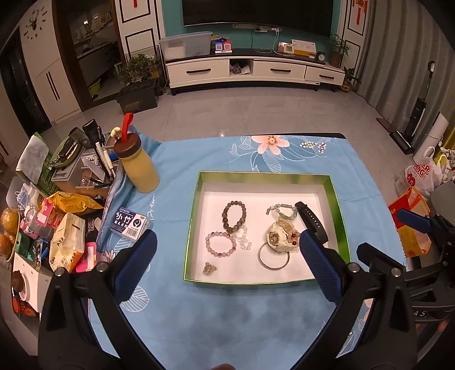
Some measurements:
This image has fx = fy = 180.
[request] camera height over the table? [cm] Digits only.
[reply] 33.5
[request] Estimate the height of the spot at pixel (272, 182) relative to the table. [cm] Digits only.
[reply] 4.5
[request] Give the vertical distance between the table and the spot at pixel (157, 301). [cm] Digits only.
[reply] 0.0
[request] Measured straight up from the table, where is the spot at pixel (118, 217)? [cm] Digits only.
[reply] 3.0
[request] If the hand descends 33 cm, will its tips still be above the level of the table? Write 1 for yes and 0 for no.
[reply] 0
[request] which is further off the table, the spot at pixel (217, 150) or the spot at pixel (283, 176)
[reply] spot at pixel (283, 176)
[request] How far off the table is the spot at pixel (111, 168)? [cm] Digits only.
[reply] 7.3
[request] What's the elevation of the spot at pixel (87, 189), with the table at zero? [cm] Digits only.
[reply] 5.7
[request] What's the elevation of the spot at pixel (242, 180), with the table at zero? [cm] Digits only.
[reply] 4.8
